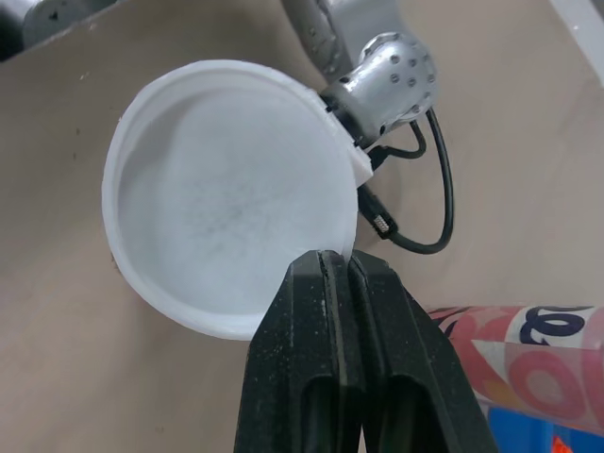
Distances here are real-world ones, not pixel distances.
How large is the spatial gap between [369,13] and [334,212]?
0.542ft

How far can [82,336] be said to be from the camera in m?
0.20

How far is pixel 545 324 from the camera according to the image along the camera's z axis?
20.5 cm

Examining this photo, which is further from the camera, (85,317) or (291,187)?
(85,317)

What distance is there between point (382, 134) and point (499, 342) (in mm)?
145

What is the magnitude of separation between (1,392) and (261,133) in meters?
0.20

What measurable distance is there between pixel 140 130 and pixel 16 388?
173mm

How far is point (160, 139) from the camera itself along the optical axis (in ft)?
0.35

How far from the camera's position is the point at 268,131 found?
4.37 inches

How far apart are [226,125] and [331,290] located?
65 mm

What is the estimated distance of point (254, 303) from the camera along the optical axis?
0.12 meters

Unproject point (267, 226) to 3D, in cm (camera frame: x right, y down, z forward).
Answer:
(-1.1, 0.0, 11.8)

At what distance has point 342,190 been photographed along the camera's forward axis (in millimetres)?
107

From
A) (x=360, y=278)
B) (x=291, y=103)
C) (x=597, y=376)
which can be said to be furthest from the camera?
(x=597, y=376)

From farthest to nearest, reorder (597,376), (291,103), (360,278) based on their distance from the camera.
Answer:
(597,376) → (291,103) → (360,278)

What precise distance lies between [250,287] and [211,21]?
0.23 m

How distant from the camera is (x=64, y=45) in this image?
22.4 centimetres

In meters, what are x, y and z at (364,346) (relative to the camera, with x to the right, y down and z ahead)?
(0.010, 0.020, 0.062)

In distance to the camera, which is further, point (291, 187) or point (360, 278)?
point (291, 187)

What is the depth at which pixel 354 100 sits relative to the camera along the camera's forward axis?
0.20m

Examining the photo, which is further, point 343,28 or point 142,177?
point 343,28

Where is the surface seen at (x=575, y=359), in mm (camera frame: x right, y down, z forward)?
(138, 66, 183)

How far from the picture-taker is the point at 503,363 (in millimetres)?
215
